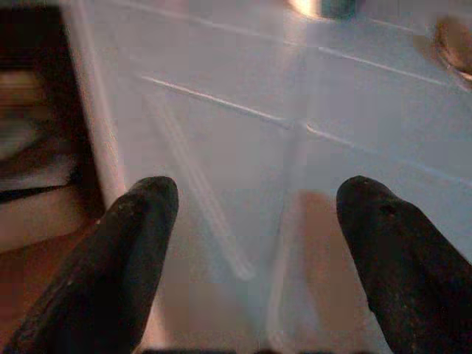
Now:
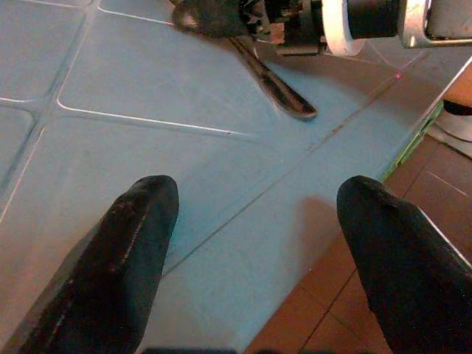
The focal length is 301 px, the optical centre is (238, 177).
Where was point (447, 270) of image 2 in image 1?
on the gripper
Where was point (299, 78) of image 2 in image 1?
out of view
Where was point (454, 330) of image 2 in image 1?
on the gripper
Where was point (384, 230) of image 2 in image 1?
on the gripper
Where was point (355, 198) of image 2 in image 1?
on the gripper
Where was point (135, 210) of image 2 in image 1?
on the gripper
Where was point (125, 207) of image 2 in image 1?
on the gripper
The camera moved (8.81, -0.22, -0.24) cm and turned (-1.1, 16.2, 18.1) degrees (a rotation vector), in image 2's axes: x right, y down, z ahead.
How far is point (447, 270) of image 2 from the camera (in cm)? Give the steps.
Match in image 1: it moves with the camera, so can't triangulate
Estimated depth ≈ 5.8 cm
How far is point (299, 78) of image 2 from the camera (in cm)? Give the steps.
Match in image 1: out of view, so can't triangulate
Estimated depth ≈ 17.2 cm
